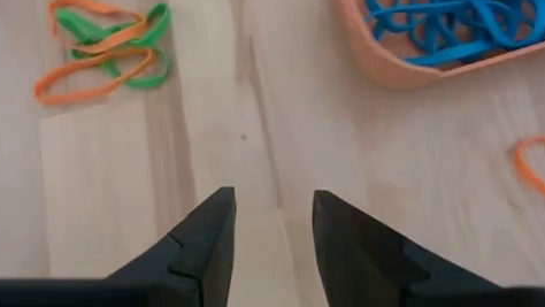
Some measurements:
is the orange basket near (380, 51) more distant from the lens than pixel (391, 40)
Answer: no
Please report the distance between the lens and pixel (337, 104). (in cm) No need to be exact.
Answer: 21
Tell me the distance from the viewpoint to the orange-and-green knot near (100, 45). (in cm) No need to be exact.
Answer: 21
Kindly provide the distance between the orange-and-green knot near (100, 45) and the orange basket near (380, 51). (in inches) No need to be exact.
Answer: 6
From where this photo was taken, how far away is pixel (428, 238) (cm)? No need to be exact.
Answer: 20
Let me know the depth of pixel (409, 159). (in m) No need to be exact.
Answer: 0.21
